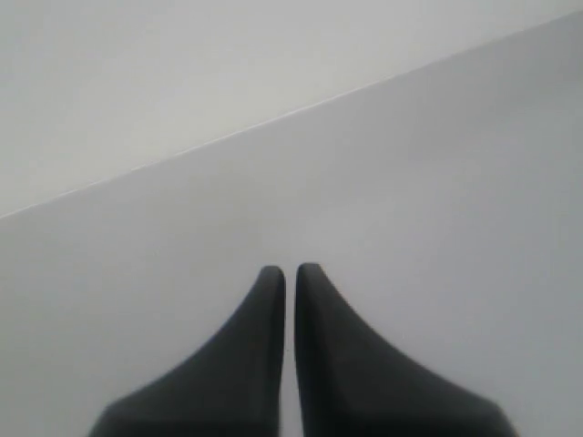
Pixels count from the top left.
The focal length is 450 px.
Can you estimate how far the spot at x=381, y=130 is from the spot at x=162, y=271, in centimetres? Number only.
37.8
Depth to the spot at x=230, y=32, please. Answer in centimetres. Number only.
62.7
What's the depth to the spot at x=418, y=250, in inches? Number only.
21.3
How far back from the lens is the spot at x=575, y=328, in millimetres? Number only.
461
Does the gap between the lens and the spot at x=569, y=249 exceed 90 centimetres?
no
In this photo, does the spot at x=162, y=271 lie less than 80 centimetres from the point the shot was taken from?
yes
